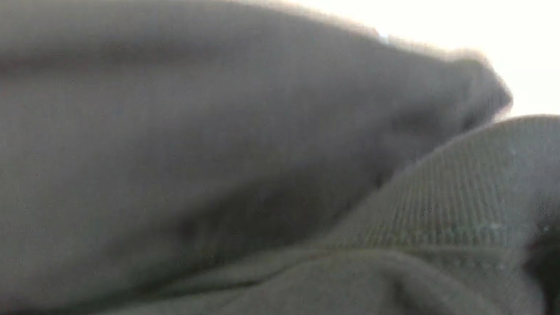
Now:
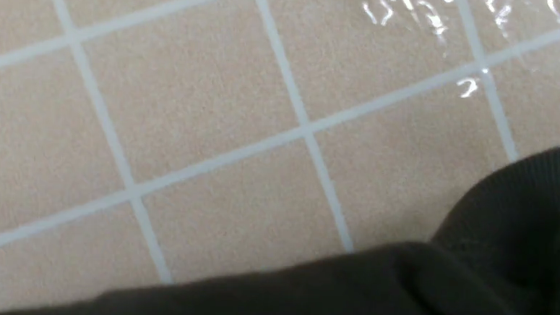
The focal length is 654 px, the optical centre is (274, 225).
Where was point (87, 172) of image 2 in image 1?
out of view
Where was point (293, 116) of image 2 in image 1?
out of view
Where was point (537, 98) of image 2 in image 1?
out of view
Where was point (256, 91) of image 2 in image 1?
out of view
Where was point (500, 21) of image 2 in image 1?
out of view
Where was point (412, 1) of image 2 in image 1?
out of view
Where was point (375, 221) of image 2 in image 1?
out of view
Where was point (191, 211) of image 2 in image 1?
out of view
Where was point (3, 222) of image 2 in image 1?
out of view
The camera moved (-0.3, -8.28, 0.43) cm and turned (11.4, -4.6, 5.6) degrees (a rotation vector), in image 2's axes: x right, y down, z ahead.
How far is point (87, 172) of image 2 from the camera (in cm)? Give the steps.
Same point in image 1: out of view, so can't triangulate
Depth by eye ≈ 15.0 cm
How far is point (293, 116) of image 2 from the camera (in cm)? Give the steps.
Same point in image 1: out of view, so can't triangulate
Depth by eye ≈ 15.7 cm
